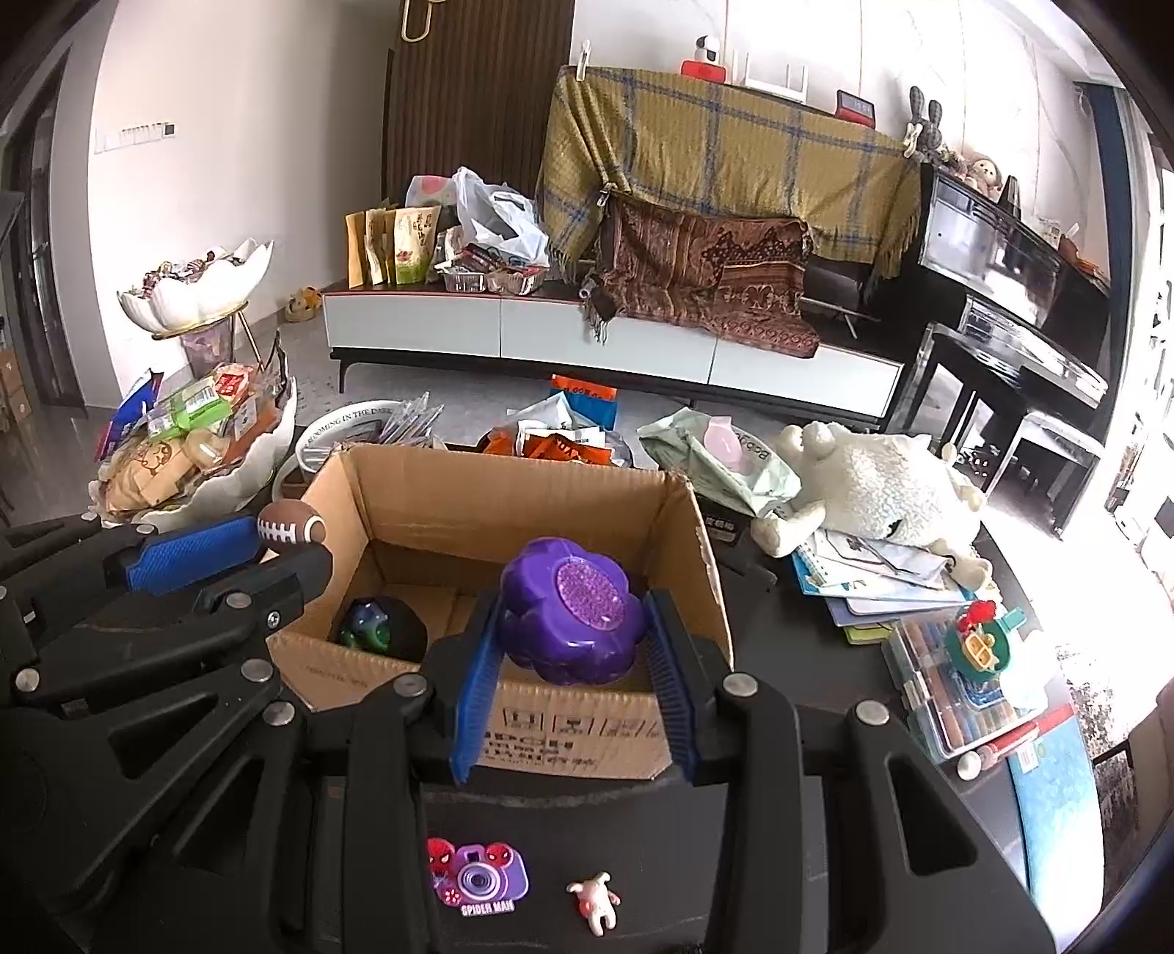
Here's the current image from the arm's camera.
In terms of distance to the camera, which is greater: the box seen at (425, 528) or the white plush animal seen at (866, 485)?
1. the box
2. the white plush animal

2

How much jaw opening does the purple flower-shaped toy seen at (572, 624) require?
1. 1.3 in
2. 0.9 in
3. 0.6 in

1

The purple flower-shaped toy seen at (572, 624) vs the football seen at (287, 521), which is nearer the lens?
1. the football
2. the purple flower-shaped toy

2

